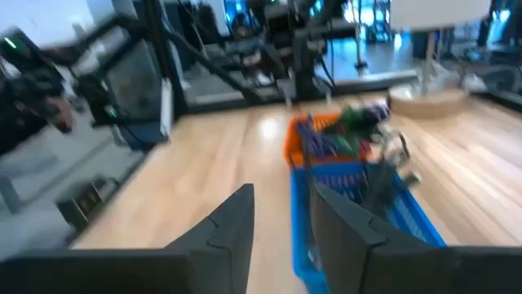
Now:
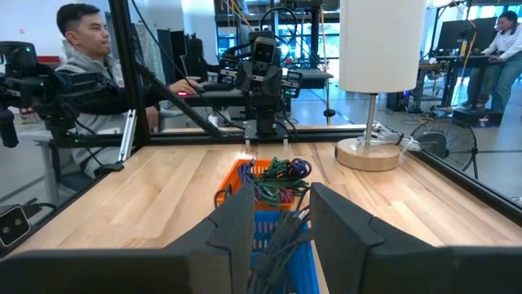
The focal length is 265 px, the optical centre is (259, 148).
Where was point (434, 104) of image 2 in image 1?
[468, 46]
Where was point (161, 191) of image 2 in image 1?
[216, 158]
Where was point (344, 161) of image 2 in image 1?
[401, 110]
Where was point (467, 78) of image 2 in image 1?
[507, 12]
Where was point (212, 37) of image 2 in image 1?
[220, 3]
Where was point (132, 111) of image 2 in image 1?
[166, 81]
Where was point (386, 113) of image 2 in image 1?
[413, 63]
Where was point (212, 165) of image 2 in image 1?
[258, 129]
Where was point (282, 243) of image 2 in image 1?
[383, 195]
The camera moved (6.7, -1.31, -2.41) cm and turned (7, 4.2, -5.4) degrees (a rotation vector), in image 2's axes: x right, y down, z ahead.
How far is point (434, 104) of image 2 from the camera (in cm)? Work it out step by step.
In image 1: (468, 46)
Lens distortion: small
Without the rotation = (468, 46) rotated by (-7, -4.2, 5.4) degrees = (438, 103)
Shift in x = 438 − 434 = 4 px, too small to triangulate
Depth ≈ 457.3 cm
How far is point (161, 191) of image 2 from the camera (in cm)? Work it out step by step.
In image 1: (216, 158)
Lens distortion: small
Without the rotation = (216, 158) rotated by (-7, -4.2, 5.4) degrees = (193, 186)
Shift in x = 193 − 161 = 32 px
Pixels from centre = 193 − 259 = -66 px
Depth = (focal length × move right − pixels from centre × move ahead) ÷ shift = (265 × 6.7 − (-66) × (-2.41)) ÷ 32 = (1775.5 − 159.06) ÷ 32 = 1616.44 ÷ 32 = 50.5 cm
